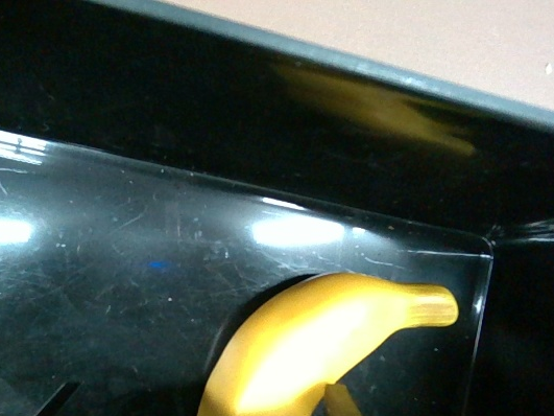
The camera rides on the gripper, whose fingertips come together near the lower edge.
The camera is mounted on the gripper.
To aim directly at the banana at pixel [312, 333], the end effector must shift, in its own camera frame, up.
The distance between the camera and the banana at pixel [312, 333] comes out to 0.142 m.
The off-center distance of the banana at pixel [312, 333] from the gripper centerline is 0.039 m to the right.
